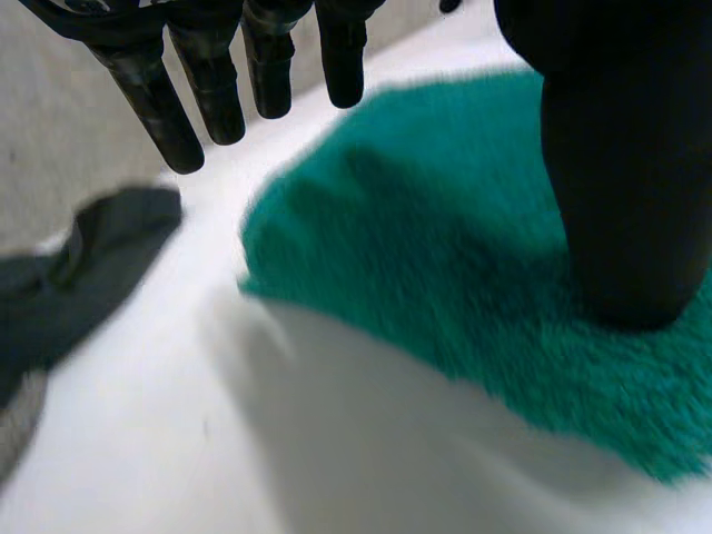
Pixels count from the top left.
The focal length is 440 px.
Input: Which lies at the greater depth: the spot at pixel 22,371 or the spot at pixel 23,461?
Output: The spot at pixel 22,371.
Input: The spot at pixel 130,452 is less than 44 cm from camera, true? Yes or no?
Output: Yes.
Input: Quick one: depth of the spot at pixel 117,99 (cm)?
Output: ~55.5 cm.
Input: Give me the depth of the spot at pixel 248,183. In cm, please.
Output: ~40.1 cm.
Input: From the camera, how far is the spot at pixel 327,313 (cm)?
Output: ~20.7 cm.
